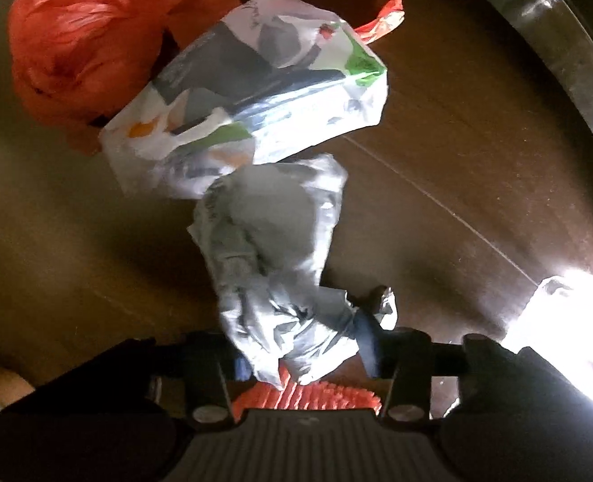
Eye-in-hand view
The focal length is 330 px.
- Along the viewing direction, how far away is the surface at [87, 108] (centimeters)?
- The surface at [87, 108] sits about 11.0 cm away.
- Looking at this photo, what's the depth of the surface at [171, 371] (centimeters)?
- About 8.3 cm.
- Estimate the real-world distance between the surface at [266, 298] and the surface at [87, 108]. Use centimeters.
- About 10.6 cm, straight-line.
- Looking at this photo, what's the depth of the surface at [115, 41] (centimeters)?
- The depth is 10.2 cm.
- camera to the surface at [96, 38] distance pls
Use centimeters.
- That's 9.6 cm.
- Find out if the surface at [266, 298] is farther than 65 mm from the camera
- yes
